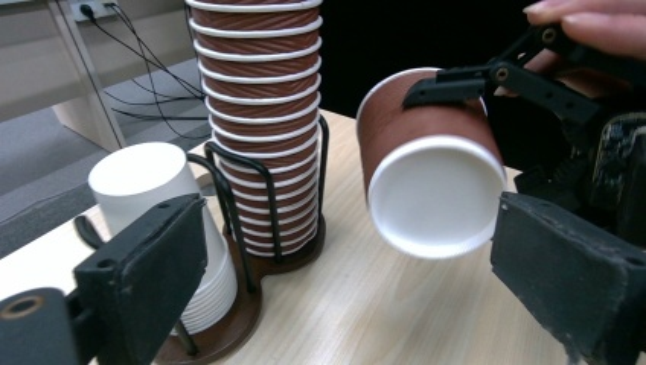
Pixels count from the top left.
Measured across, the cup seen at <431, 161> comes to 60 mm.
